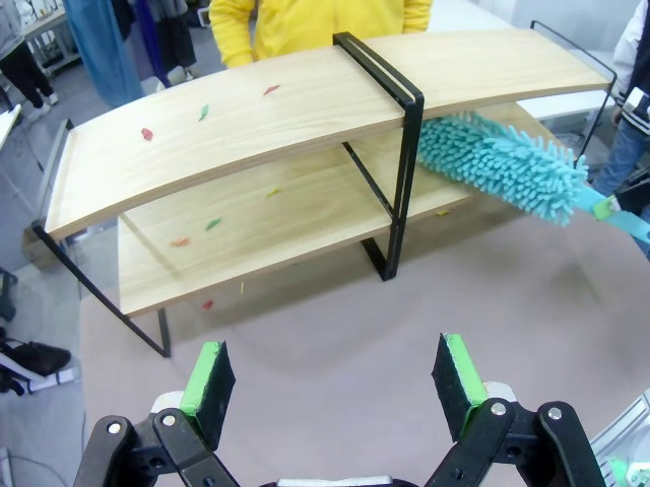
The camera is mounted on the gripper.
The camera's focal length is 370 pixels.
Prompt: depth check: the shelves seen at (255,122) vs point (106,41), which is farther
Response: point (106,41)

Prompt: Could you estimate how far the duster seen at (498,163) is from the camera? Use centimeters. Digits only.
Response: 45.3

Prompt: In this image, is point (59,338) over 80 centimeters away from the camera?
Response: Yes

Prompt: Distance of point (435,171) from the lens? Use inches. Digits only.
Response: 22.0

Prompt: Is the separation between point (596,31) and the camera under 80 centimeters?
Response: No

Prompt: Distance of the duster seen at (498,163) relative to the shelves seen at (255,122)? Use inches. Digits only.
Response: 12.6

